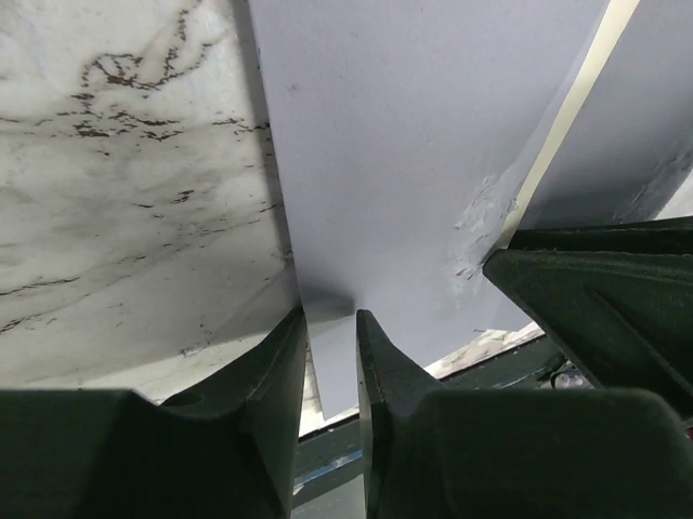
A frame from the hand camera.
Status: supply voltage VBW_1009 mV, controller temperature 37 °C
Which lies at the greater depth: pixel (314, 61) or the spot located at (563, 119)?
the spot located at (563, 119)

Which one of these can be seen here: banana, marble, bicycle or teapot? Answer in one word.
Marble

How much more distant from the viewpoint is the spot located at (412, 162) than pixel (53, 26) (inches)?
2.1 inches

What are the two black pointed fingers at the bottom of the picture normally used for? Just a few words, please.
Gripping and picking up objects

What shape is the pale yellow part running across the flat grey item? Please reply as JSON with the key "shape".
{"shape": "long thin strip"}

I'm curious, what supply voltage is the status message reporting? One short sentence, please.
The supply voltage is reported as VBW_1009 mV.

